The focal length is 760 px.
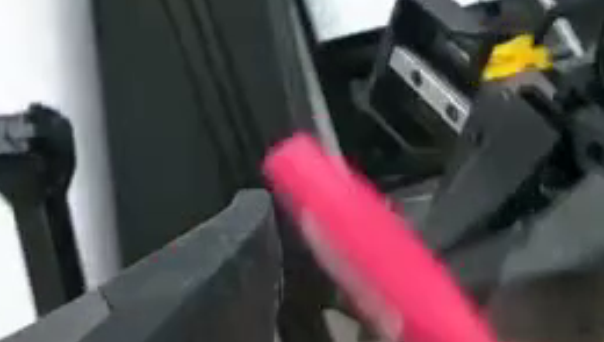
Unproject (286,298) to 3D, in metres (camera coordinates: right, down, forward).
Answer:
(-0.009, 0.105, 0.653)

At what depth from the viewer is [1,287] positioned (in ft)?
9.060

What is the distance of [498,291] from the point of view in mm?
195

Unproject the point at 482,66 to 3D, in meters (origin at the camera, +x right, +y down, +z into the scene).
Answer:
(0.063, -0.036, 0.254)

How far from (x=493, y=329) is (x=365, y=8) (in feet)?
9.003

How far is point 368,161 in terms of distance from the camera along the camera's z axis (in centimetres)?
332.9

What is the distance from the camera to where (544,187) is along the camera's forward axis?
0.216m

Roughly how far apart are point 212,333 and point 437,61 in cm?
20.1

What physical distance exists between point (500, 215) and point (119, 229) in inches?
115.80

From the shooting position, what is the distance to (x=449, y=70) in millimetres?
264

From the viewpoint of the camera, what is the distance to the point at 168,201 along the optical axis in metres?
2.926

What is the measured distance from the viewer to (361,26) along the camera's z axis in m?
2.898

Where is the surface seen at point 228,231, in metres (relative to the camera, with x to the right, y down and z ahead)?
(-0.008, 0.007, 0.093)

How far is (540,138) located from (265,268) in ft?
0.448

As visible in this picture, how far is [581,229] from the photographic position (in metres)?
0.195

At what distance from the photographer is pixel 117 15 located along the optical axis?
2.810 meters

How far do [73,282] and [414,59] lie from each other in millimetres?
558
